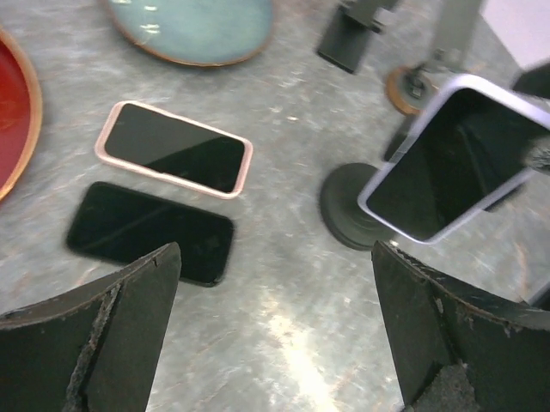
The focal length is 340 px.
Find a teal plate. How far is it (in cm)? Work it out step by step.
Position in the image: (186, 32)
Edge pixels: (122, 33), (271, 33)
Apparent size = 271 - 122 = 149 px
Physical size: about 17.9 cm
Depth = focal length * physical size / apparent size = 340 * 17.9 / 149 = 40.8 cm
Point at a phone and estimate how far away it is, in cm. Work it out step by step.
Position in the image: (151, 142)
Edge pixels: (104, 127), (246, 171)
Apparent size = sqrt((246 - 104)^2 + (171 - 127)^2) = 149 px
Physical size: about 15.5 cm
Depth = focal length * physical size / apparent size = 340 * 15.5 / 149 = 35.4 cm
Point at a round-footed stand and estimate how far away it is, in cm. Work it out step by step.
Position in the image: (350, 225)
Edge pixels: (341, 166), (364, 249)
Apparent size = sqrt((364 - 341)^2 + (249 - 166)^2) = 86 px
Physical size: about 10.6 cm
Depth = focal length * physical size / apparent size = 340 * 10.6 / 86 = 41.9 cm
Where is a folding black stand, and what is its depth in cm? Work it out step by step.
Position in the image: (346, 36)
Edge pixels: (333, 16), (370, 34)
Apparent size = sqrt((370 - 333)^2 + (34 - 16)^2) = 41 px
Physical size: about 6.4 cm
Depth = focal length * physical size / apparent size = 340 * 6.4 / 41 = 53.1 cm
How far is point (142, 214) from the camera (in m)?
0.331
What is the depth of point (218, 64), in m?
0.395
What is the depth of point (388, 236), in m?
0.410
